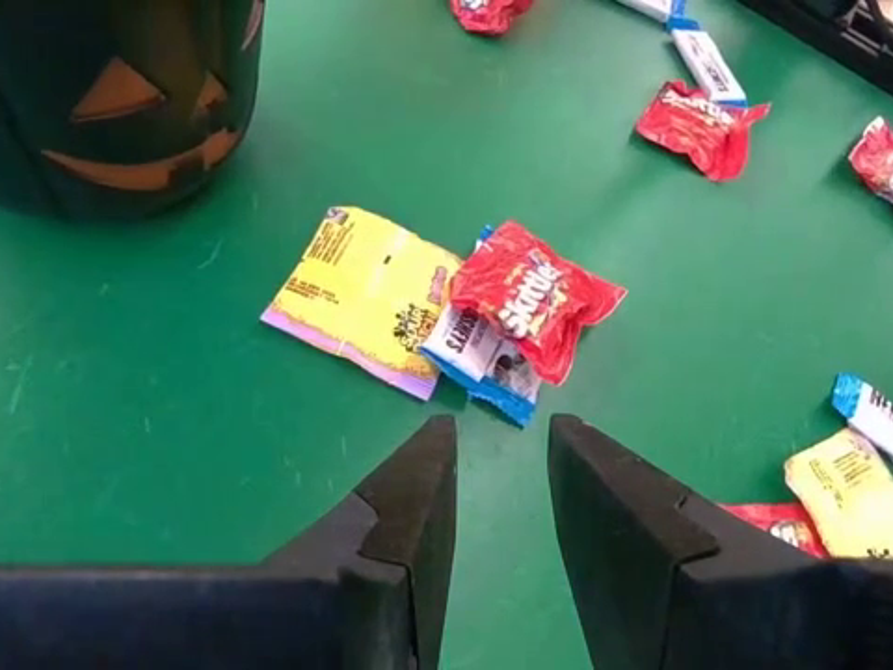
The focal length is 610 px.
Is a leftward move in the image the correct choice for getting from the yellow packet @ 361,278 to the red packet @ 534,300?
No

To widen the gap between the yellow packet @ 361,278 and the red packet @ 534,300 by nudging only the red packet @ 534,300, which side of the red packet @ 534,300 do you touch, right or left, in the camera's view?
Left

